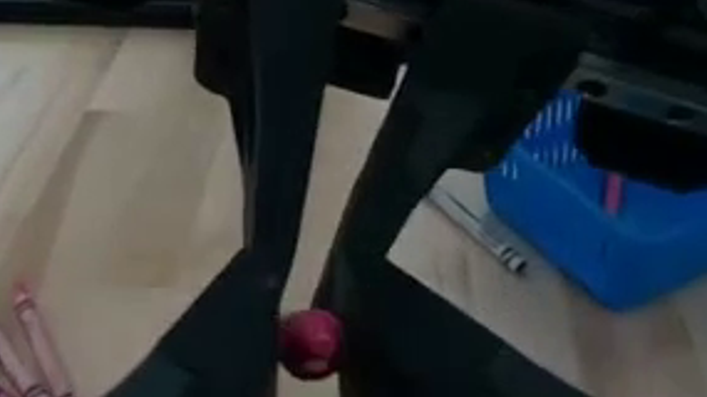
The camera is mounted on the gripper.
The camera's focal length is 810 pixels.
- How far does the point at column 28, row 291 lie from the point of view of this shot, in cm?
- Roughly 37.2 centimeters from the viewpoint.
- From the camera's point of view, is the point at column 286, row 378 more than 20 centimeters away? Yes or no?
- Yes.
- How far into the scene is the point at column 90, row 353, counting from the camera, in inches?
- Roughly 13.6 inches.
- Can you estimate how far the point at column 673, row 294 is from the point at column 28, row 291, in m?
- Just about 0.302 meters.
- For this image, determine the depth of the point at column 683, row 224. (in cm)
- I'd say 35.7 centimeters.
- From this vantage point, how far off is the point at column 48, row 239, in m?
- It's 0.401 meters away.
